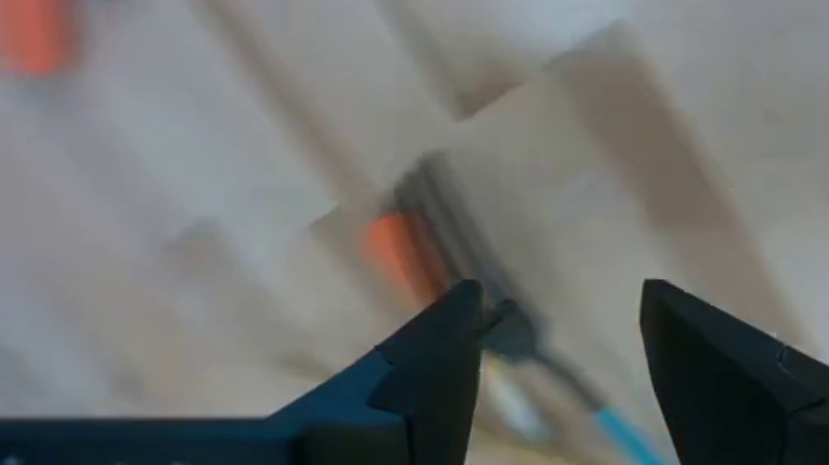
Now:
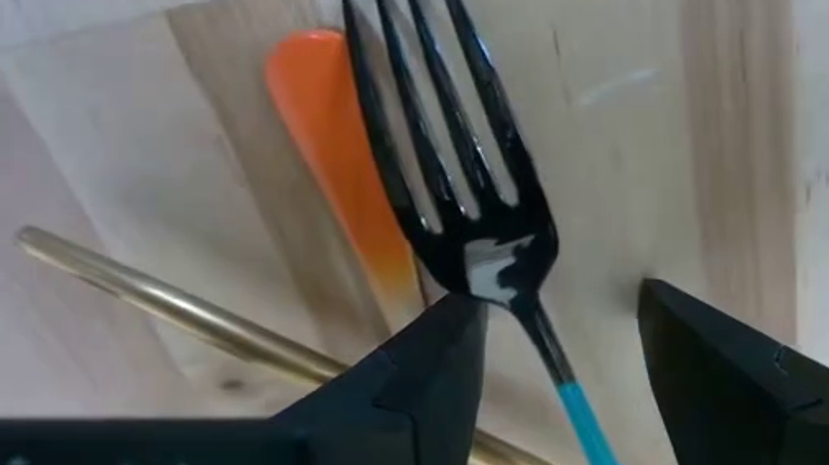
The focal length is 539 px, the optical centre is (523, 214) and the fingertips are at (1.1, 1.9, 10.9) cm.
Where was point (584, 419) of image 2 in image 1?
[634, 437]
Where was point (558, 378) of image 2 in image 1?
[593, 405]
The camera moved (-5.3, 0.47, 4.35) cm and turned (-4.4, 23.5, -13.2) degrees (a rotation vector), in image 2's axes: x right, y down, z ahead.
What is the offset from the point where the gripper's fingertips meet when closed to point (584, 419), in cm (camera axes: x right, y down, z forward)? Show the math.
Match in image 1: (634, 437)
Lens distortion: small
With the camera's turn undone = (634, 437) rotated by (4.4, -23.5, 13.2) degrees = (362, 387)
Disparity in x = 362 − 584 = -222 px
Pixels from centre = 362 − 523 = -161 px
Depth = (focal length × move right − pixels from centre × move ahead) / disparity = (539 × (-5.3) − (-161) × 4.35) / (-222) = (-2856.7 − (-700.35)) / (-222) = -2156.35 / (-222) = 9.7 cm
Right of the camera = (x − centre x) × depth / focal length = (584 − 523) × 9.7 / 539 = 1.1 cm
Down from the camera = (y − centre y) × depth / focal length = (419 − 214) × 9.7 / 539 = 3.7 cm
Offset = (right, down, depth) − fingertips = (1.1, 3.7, 9.7) − (1.1, 1.9, 10.9) = (0.0, 1.8, -1.2) cm
Between the fingers? maybe
